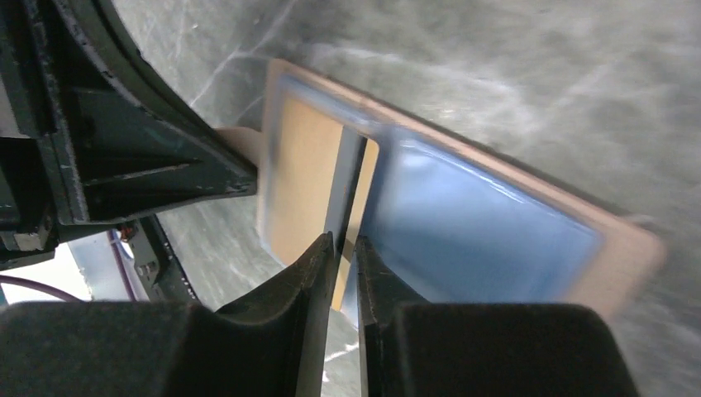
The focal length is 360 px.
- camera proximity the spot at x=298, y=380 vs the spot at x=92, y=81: spot at x=298, y=380
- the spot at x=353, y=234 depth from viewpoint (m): 0.155
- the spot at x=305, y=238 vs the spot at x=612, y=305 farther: spot at x=305, y=238
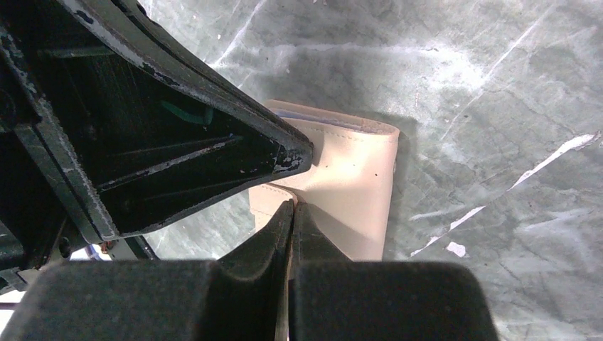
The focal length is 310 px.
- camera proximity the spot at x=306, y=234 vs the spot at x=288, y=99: spot at x=306, y=234
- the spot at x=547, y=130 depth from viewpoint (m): 0.102
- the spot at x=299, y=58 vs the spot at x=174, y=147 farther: spot at x=299, y=58
